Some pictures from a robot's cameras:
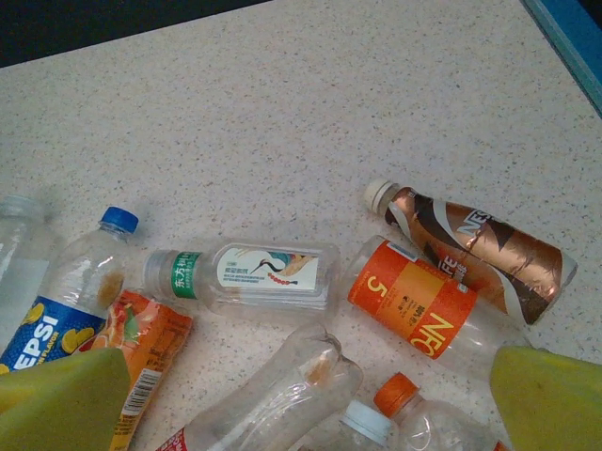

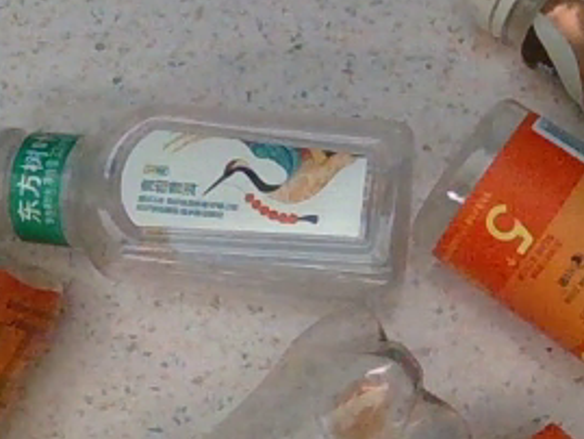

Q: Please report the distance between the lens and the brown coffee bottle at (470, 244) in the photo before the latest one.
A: Seen from the camera, the brown coffee bottle at (470, 244) in the photo before the latest one lies at a depth of 26.5 cm.
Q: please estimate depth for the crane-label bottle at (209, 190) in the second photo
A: In camera coordinates, the crane-label bottle at (209, 190) in the second photo has a depth of 26.4 cm.
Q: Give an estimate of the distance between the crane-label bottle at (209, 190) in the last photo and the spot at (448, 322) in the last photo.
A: Going straight from the crane-label bottle at (209, 190) in the last photo to the spot at (448, 322) in the last photo covers 10.2 cm.
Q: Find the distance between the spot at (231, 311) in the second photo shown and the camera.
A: The range from the camera to the spot at (231, 311) in the second photo shown is 31.7 cm.
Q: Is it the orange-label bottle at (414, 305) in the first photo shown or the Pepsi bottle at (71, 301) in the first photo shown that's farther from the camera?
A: Checking the orange-label bottle at (414, 305) in the first photo shown against the Pepsi bottle at (71, 301) in the first photo shown, the farther from the camera turns out to be the Pepsi bottle.
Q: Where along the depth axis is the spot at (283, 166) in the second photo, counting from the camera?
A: The spot at (283, 166) in the second photo appears at a camera distance of 26.3 cm.
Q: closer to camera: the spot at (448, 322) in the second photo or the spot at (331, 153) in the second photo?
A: Between the spot at (448, 322) in the second photo and the spot at (331, 153) in the second photo, the one more in the foreground is the spot at (331, 153) in the second photo.
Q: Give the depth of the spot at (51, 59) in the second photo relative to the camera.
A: From the lens, the spot at (51, 59) in the second photo is about 34.7 cm away.
